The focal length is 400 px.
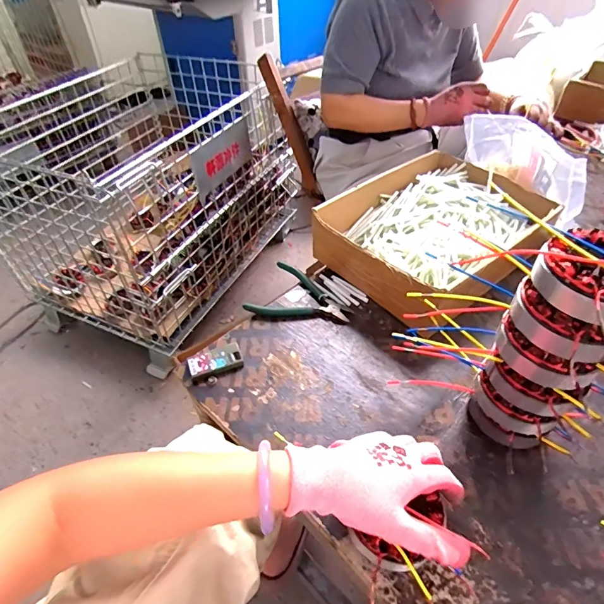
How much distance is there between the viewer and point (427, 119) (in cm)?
87.1

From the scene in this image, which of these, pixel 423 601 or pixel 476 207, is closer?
pixel 423 601

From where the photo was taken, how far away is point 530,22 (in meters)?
1.311

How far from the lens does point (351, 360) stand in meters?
0.522

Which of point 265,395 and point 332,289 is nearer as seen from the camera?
point 265,395

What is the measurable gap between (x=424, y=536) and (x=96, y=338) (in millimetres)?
1185

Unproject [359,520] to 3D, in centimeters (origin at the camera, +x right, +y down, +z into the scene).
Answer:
(4.4, 16.8, 31.0)

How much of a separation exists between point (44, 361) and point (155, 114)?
3.145 feet

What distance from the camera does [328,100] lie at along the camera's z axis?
880 mm

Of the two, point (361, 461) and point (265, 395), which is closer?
point (361, 461)

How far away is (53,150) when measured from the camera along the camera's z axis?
1345 millimetres

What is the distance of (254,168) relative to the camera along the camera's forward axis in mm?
1212

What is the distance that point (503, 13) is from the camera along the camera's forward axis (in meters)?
1.546

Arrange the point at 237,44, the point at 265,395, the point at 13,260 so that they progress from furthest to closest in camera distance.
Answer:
the point at 237,44 > the point at 13,260 > the point at 265,395

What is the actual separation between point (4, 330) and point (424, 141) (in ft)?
4.723

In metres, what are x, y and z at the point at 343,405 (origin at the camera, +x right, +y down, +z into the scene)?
(0.049, 0.123, 0.479)

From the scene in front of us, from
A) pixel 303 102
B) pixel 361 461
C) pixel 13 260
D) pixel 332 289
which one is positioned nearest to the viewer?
pixel 361 461

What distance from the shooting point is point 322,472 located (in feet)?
1.020

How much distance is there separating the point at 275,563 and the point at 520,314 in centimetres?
58.0

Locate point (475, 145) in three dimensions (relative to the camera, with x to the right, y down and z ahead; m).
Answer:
(0.297, -0.268, 0.692)

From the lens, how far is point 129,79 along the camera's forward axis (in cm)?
134.9

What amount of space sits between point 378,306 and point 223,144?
26.82 inches

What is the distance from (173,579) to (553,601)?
1.052ft
